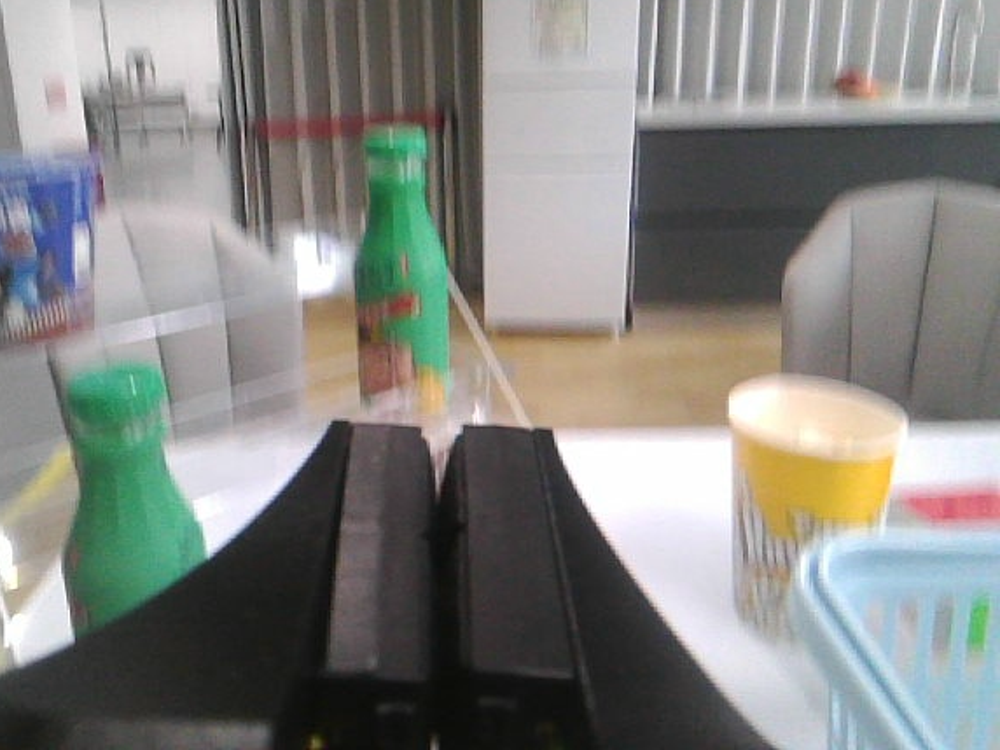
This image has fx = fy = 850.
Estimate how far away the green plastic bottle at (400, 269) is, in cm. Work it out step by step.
True size ≈ 17.5 cm
Edges: (396, 126), (404, 390)
Apparent size = √((404 - 396)² + (390 - 126)²) = 264 px
Depth = focal length · true size / apparent size = 850 · 17.5 / 264 = 56.3 cm
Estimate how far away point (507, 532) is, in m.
0.089
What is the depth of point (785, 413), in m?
0.658
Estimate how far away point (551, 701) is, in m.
0.069
